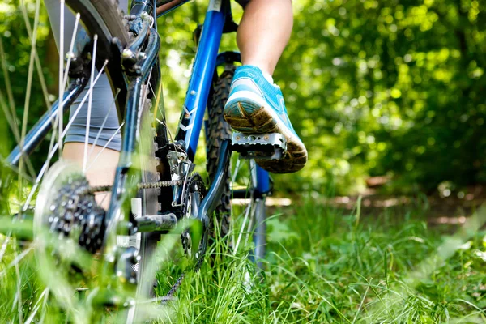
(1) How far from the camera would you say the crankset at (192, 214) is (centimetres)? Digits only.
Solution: 136.8
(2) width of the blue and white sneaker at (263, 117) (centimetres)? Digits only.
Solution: 9.2
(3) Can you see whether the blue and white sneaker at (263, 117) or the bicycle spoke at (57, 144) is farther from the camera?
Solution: blue and white sneaker
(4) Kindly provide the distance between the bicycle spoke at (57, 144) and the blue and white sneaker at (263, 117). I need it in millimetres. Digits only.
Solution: 441
